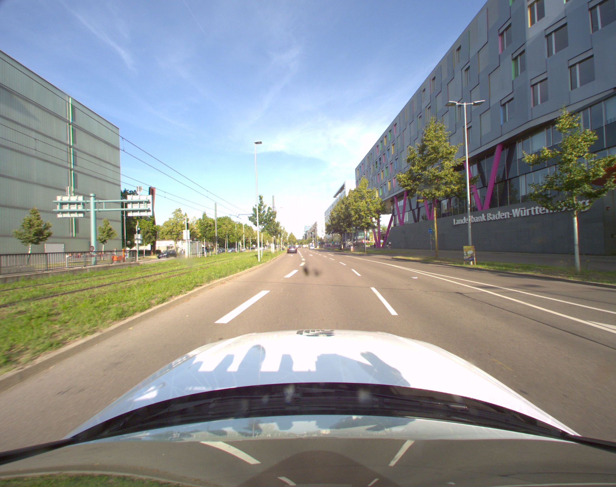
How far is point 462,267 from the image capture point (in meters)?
13.7

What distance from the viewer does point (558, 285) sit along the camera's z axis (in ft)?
24.8

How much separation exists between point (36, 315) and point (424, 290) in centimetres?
937

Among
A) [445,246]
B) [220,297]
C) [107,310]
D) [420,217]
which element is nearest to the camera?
[107,310]

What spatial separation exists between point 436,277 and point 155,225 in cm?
6445

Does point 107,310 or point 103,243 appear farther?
point 103,243

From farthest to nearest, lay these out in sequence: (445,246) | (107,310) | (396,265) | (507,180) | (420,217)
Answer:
1. (420,217)
2. (445,246)
3. (507,180)
4. (396,265)
5. (107,310)

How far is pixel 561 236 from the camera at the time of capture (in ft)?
63.7

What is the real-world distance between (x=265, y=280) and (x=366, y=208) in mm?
31415

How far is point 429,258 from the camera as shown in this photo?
64.8ft

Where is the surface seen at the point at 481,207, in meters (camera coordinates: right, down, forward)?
(20.49, -4.08, 27.86)

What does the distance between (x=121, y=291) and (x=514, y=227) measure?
31.5 metres

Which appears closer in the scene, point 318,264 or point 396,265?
point 396,265

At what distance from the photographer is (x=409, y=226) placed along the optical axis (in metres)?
45.1

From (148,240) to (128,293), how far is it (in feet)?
162

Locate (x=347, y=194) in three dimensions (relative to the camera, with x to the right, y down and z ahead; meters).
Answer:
(7.30, -9.71, 47.78)

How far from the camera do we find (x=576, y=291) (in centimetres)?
661

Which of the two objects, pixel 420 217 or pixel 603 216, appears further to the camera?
pixel 420 217

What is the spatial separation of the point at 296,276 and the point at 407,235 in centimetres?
4023

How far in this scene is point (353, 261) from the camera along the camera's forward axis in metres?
18.8

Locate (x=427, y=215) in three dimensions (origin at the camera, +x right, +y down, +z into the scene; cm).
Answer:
(1956, -454, 3905)

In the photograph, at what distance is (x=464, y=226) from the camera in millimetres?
30593

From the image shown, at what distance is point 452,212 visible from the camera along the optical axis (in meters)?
34.9
